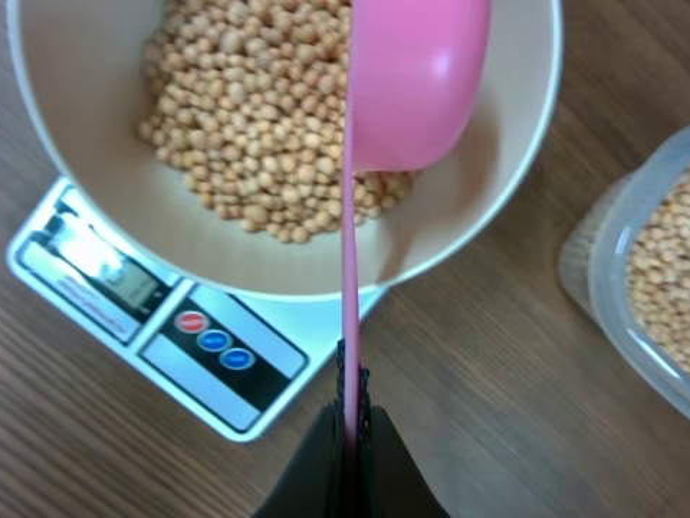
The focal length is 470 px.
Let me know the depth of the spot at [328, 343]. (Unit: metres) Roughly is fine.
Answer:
about 0.23 metres
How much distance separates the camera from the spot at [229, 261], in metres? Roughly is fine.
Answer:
about 0.17 metres
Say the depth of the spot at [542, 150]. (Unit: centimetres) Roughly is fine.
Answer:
about 26 centimetres
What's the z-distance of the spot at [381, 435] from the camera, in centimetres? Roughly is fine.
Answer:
about 8 centimetres
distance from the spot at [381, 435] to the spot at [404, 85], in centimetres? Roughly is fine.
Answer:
about 7 centimetres
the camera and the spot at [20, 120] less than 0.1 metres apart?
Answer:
no
